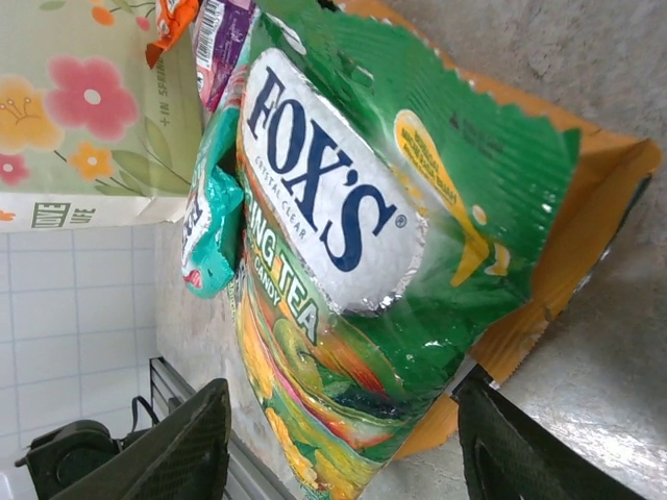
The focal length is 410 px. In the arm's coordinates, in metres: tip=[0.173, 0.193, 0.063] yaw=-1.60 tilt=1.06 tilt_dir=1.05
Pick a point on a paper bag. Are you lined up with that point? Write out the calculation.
Paper bag: pixel (100, 130)
Where the gripper would land if it went straight down: (358, 396)
Offset right in the picture: about -0.289 m
Offset up in the picture: about 0.124 m
Picture right, in the arm's axes = (cos(yaw), sin(yaw)) = (cos(-1.60), sin(-1.60)) = (-0.029, -1.000)
Picture up, in the arm's axes = (-sin(yaw), cos(yaw)) = (1.000, -0.029)
Move = offset right * picture right + offset up * picture up = -0.289 * (-0.029, -1.000) + 0.124 * (1.000, -0.029) = (0.132, 0.285) m
Target = tip + move = (0.173, 0.193) + (0.132, 0.285) = (0.305, 0.478) m
Distance to move = sqrt(0.132^2 + 0.285^2) = 0.314 m
Lined up (within 0.02 m)? 0.314 >= 0.02, so no
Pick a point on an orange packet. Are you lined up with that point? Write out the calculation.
Orange packet: pixel (172, 16)
Where the gripper would land if it went straight down: (358, 396)
Offset right in the picture: about -0.249 m
Offset up in the picture: about 0.207 m
Picture right, in the arm's axes = (cos(yaw), sin(yaw)) = (cos(-1.60), sin(-1.60)) = (-0.029, -1.000)
Picture up, in the arm's axes = (-sin(yaw), cos(yaw)) = (1.000, -0.029)
Move = offset right * picture right + offset up * picture up = -0.249 * (-0.029, -1.000) + 0.207 * (1.000, -0.029) = (0.214, 0.243) m
Target = tip + move = (0.173, 0.193) + (0.214, 0.243) = (0.387, 0.436) m
Distance to move = sqrt(0.214^2 + 0.243^2) = 0.324 m
Lined up (within 0.02 m)? 0.324 >= 0.02, so no
